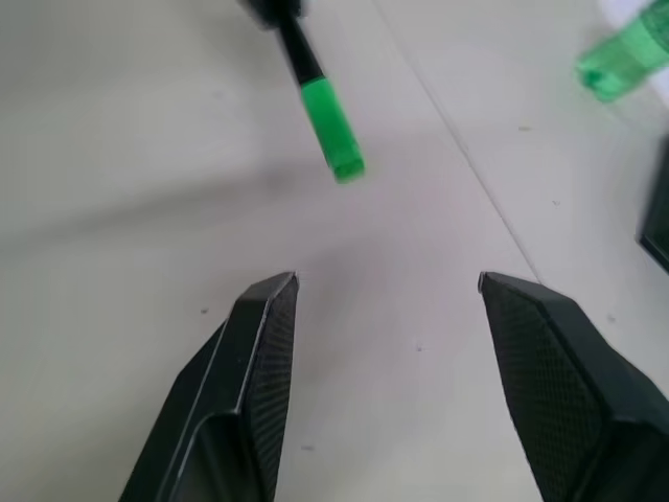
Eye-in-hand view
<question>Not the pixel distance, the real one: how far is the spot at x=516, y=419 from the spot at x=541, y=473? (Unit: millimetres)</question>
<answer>12 millimetres</answer>
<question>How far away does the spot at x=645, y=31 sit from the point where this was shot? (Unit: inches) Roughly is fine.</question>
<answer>The spot at x=645, y=31 sits about 16 inches away.</answer>
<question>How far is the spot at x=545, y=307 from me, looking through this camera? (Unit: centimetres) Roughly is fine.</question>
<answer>About 7 centimetres.</answer>
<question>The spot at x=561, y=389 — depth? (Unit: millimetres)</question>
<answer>It's about 65 millimetres away.</answer>
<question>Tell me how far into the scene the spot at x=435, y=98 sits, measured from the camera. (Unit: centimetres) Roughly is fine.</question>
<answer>About 32 centimetres.</answer>
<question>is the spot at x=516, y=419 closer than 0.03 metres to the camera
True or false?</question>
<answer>False</answer>
